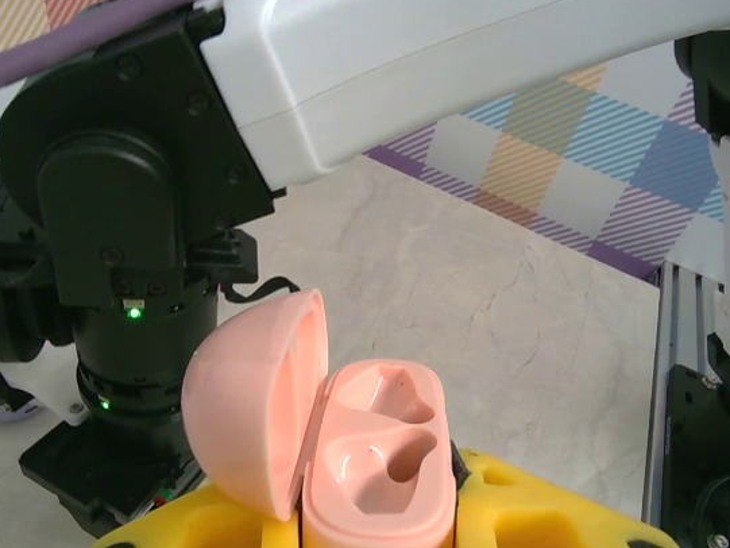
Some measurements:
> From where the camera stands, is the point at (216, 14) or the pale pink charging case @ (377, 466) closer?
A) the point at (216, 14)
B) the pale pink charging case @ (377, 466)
B
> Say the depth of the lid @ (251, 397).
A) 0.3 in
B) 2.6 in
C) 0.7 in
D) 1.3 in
B
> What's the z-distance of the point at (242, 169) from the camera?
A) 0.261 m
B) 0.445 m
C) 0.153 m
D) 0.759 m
C
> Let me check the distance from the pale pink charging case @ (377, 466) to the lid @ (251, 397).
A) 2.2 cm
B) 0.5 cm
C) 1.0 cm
A
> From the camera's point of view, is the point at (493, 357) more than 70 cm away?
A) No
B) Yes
A
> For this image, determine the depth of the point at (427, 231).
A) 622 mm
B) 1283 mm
A
